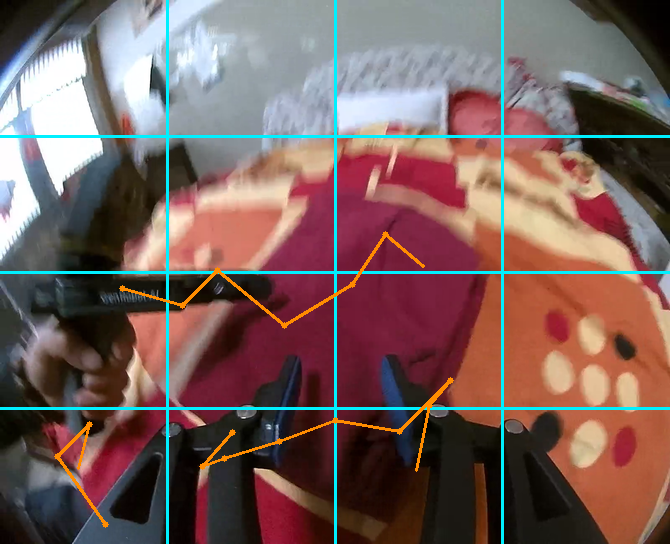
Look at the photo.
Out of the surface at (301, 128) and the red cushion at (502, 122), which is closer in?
The red cushion at (502, 122).

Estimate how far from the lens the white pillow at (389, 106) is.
Roughly 70.4 cm.

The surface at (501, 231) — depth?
Roughly 23.8 cm.

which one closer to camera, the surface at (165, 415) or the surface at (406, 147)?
The surface at (165, 415).

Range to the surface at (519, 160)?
Roughly 38.1 cm.

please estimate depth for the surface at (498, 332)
Roughly 18.4 cm.

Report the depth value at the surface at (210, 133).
Roughly 135.9 cm.

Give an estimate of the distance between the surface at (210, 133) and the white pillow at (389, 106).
Roughly 131.7 cm.

